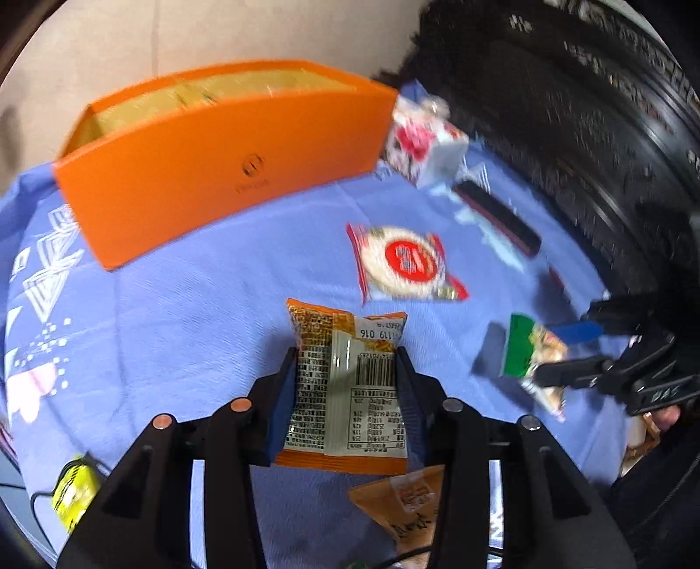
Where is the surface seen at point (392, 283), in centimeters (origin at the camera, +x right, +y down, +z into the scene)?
(3.7, -0.4, 21.5)

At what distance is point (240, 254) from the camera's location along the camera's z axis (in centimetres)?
21.8

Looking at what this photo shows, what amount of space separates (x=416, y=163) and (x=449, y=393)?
0.895 feet

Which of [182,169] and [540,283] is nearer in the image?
[182,169]

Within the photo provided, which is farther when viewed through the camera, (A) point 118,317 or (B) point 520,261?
(B) point 520,261

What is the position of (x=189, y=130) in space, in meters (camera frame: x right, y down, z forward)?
(-0.111, -0.112, 0.143)

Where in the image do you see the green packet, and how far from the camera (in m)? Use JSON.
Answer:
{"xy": [525, 350], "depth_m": 0.145}

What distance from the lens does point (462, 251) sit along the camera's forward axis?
27.7 centimetres

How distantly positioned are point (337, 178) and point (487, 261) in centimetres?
19.9

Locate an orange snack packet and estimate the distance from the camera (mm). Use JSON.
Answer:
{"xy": [346, 385], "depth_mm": 108}

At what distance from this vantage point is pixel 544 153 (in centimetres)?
35.7

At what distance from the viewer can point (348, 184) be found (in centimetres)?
30.9

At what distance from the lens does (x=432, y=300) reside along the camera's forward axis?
0.757 feet

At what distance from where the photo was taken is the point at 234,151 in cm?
18.6

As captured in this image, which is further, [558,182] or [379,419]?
[558,182]

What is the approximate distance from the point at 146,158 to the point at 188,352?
0.143 meters

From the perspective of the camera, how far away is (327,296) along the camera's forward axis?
0.211m

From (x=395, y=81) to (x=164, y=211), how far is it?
0.469m

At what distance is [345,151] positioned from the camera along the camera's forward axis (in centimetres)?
27.2
